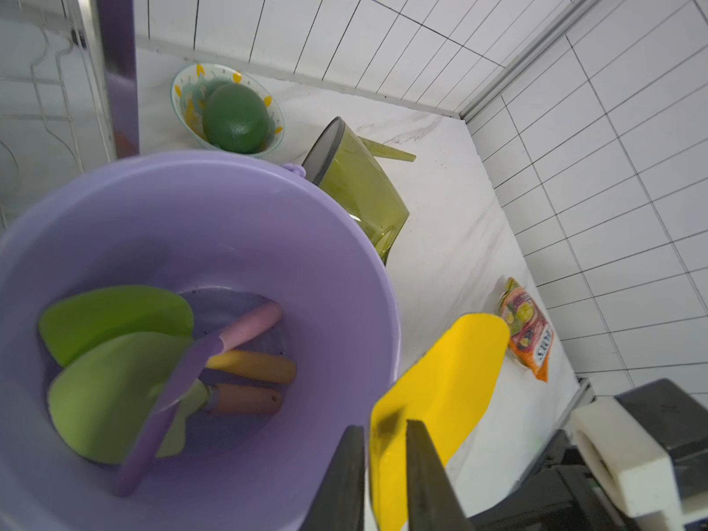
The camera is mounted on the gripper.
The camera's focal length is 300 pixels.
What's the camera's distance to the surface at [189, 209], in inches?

8.0 in.

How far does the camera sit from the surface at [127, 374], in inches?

7.3 in.

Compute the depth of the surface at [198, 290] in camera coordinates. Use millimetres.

301 mm.

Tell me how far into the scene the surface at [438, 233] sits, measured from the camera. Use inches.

22.8 in.

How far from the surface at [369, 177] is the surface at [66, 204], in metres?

0.285 m.

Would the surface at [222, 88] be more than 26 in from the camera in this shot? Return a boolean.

False

